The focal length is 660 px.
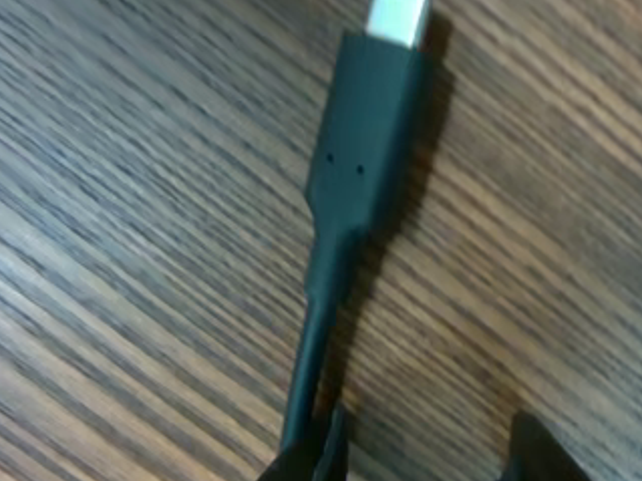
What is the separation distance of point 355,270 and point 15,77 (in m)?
0.055

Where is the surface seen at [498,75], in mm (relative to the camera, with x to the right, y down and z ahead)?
(23, -21, 81)

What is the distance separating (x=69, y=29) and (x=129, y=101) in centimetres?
1.2

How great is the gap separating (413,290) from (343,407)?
2.1 cm

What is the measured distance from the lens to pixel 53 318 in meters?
0.108

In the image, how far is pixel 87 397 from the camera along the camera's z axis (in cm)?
11.0

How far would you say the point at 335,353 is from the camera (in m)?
0.098

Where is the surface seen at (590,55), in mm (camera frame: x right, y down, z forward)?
(34, -23, 77)

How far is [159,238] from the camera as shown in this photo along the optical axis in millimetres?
99

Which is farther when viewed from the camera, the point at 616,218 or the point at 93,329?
the point at 93,329

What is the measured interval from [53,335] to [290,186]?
1.79 inches

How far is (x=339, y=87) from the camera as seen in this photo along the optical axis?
0.265 ft

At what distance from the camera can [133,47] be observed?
0.301ft

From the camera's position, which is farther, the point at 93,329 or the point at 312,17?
the point at 93,329

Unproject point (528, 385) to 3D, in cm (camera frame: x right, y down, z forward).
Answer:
(3.0, 2.1, 9.2)

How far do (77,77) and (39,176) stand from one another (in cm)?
1.6

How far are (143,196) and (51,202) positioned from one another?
0.014 m

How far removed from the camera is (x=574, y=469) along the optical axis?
0.071 m

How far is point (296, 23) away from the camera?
0.085 meters

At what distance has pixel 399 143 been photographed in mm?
80
